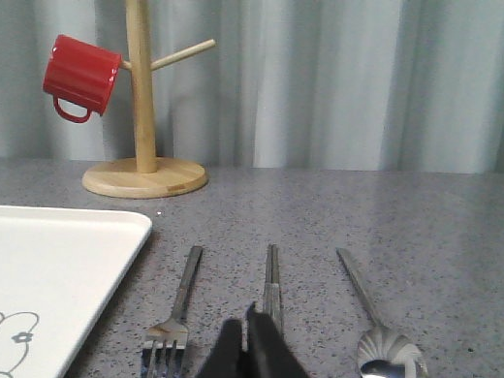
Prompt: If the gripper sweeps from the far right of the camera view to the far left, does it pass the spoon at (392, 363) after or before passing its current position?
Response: before

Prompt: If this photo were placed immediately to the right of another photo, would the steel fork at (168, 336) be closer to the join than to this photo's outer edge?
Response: yes

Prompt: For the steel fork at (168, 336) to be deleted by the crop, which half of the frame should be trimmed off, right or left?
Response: left

